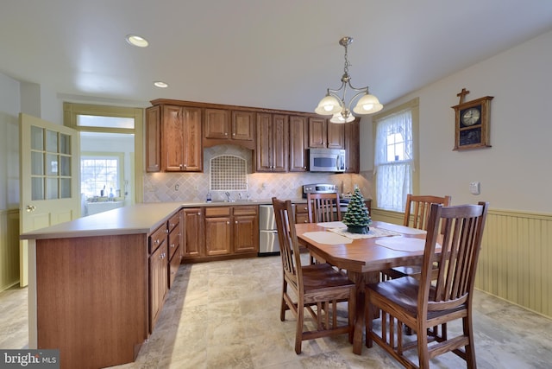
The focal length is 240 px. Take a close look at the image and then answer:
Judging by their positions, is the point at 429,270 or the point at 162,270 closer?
the point at 429,270

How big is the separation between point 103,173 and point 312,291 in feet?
21.9

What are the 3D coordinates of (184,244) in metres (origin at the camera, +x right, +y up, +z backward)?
(-1.29, -0.85, -3.29)

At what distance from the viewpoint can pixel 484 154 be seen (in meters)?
2.49

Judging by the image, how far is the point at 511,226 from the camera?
7.48 ft

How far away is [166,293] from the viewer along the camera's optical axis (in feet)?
7.27

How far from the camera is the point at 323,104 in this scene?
1957 mm

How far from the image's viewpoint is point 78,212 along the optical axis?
3.39 meters

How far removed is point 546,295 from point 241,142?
3807 mm

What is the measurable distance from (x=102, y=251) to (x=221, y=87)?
7.62 ft

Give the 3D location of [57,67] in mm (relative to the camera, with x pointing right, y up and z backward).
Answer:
(-2331, 1241, -2508)

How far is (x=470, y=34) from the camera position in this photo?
1.99 meters

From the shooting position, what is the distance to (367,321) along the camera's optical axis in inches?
64.6

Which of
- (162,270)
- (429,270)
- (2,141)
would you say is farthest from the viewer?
(2,141)

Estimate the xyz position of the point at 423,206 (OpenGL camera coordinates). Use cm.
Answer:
(141, -21, -224)

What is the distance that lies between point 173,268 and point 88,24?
229cm

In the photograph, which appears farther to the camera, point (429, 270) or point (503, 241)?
point (503, 241)

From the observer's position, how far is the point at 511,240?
229 centimetres

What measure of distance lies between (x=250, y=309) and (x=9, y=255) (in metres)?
2.85

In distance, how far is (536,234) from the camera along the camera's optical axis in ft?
6.88

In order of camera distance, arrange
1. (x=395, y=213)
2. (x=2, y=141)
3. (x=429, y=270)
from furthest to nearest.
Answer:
(x=395, y=213)
(x=2, y=141)
(x=429, y=270)

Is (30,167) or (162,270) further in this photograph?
(30,167)

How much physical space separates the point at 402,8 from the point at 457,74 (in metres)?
1.58
